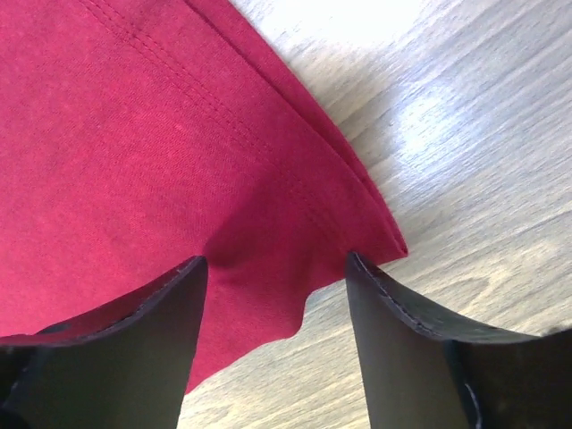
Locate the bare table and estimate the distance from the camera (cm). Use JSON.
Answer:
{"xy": [465, 134], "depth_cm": 12.6}

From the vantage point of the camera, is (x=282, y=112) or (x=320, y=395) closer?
(x=282, y=112)

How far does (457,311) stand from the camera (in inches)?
6.15

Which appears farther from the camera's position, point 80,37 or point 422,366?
point 80,37

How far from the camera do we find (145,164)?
141 mm

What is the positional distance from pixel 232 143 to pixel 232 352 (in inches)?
4.12

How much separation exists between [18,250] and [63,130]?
0.068m

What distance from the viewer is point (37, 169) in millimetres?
147

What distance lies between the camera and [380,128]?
0.128 meters

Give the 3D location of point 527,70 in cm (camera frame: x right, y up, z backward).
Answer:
(8.0, 4.9, -11.6)

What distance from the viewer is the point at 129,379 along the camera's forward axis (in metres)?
0.078

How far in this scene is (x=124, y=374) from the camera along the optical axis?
7.6 cm

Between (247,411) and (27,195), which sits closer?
(27,195)

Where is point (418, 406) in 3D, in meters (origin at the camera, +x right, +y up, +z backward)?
(0.026, -0.037, -0.069)

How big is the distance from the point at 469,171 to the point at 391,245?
0.040 m

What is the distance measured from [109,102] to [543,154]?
0.161 metres

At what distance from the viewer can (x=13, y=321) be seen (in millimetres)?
184

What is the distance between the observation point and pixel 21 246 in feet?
0.536
